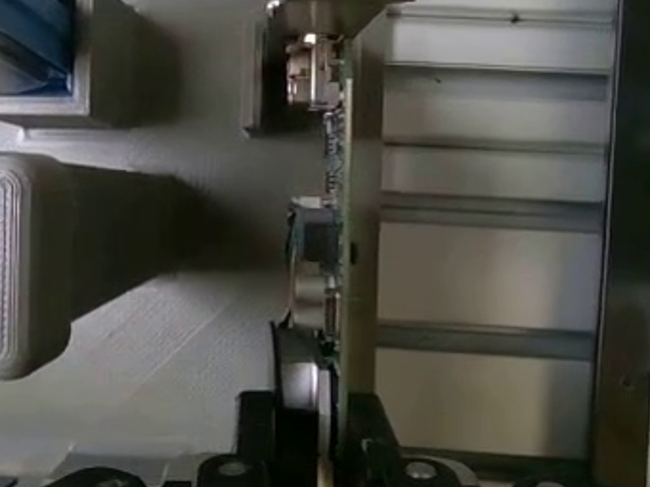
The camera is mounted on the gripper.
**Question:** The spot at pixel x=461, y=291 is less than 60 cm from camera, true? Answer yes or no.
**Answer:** Yes

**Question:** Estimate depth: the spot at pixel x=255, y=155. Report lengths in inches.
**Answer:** About 8.9 in

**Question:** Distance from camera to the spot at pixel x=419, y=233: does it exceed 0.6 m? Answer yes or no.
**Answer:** No

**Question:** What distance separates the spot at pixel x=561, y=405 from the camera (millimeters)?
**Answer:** About 240 mm

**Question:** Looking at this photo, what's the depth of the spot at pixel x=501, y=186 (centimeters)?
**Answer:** About 23.7 cm

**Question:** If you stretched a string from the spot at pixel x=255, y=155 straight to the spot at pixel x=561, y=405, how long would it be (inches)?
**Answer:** About 4.8 in

